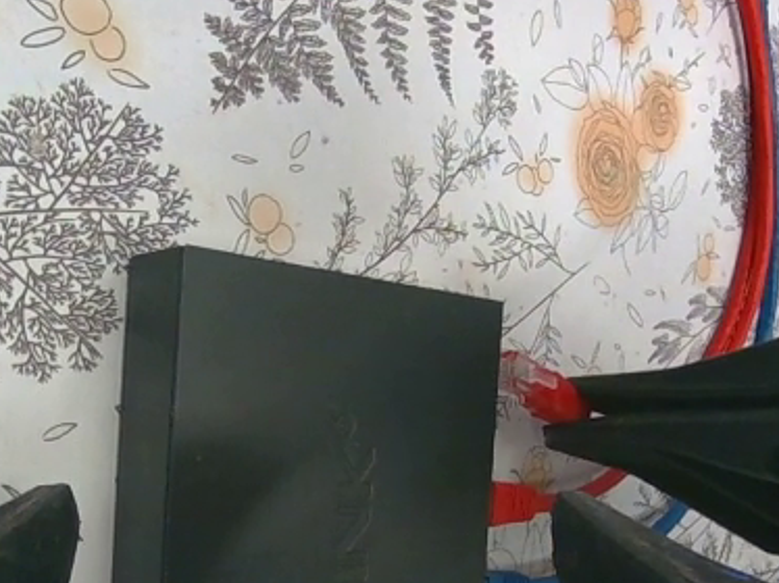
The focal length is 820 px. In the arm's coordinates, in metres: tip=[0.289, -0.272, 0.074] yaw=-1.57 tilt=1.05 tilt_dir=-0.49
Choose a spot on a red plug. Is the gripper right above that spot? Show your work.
Red plug: at (546, 392)
Going straight down, the gripper lands at: (224, 493)
Offset right in the image ≈ 0.113 m
Offset up in the image ≈ 0.022 m
Image right, in the arm's axes = (cos(yaw), sin(yaw)) = (cos(-1.57), sin(-1.57)) = (0.001, -1.000)
Image up, in the arm's axes = (-sin(yaw), cos(yaw)) = (1.000, 0.001)
Move = offset right × image right + offset up × image up = 0.113 × (0.001, -1.000) + 0.022 × (1.000, 0.001) = (0.022, -0.113) m
Target = tip + move = (0.289, -0.272) + (0.022, -0.113) = (0.311, -0.385) m
Distance to move = √(0.022² + (-0.113)²) = 0.115 m
Lined up (within 0.02 m)? 0.115 ≥ 0.02, so no
